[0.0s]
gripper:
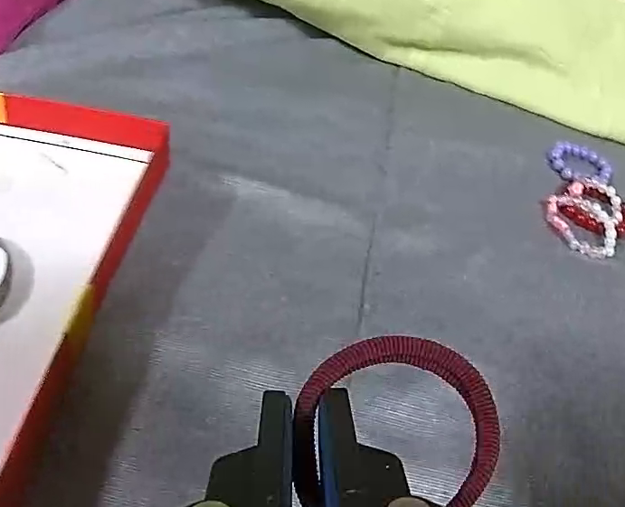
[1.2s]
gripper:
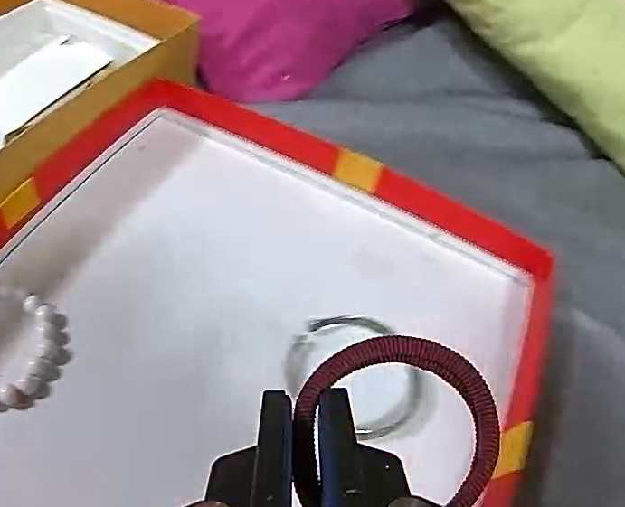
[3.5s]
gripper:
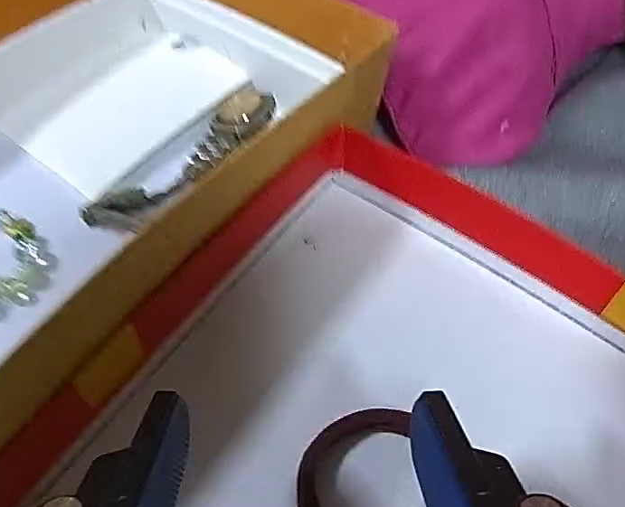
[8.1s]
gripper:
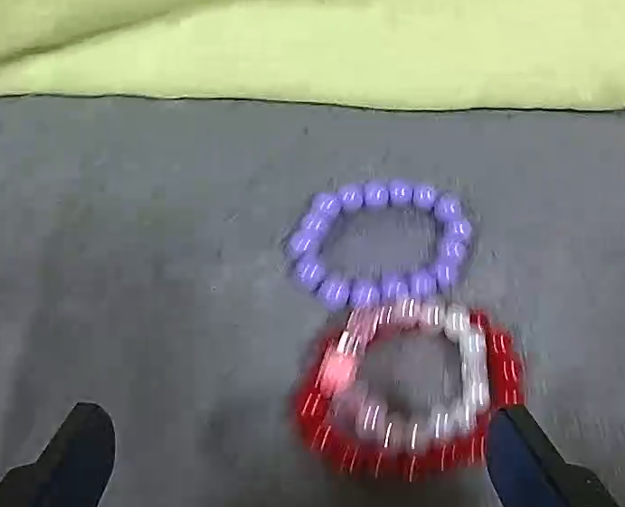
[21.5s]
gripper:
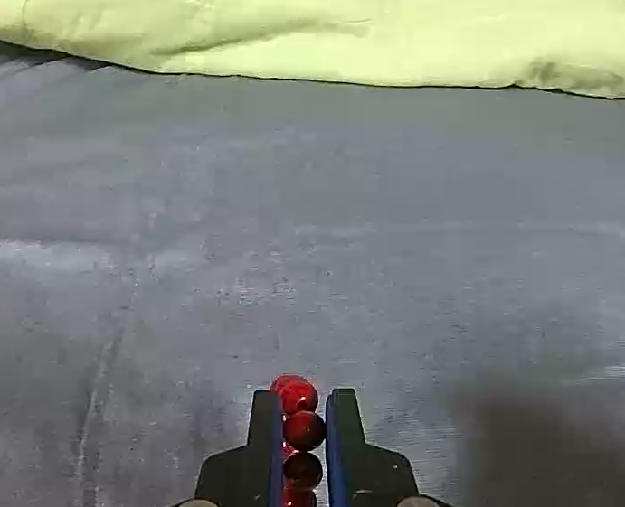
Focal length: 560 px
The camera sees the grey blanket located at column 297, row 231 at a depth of 311 millimetres.
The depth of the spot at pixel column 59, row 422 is 211 millimetres.
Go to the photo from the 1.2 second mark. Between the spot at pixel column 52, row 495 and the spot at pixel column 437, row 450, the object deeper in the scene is the spot at pixel column 437, row 450.
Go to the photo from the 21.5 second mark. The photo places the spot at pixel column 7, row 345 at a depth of 236 millimetres.
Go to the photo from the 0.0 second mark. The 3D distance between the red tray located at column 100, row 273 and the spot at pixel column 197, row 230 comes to 70 millimetres.
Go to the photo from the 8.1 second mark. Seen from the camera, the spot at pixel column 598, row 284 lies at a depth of 184 millimetres.
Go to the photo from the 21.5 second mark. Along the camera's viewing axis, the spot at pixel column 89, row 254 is 285 millimetres out.
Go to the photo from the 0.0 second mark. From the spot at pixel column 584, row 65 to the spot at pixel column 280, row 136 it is 320 millimetres.
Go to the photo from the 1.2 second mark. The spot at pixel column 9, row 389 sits 205 millimetres from the camera.
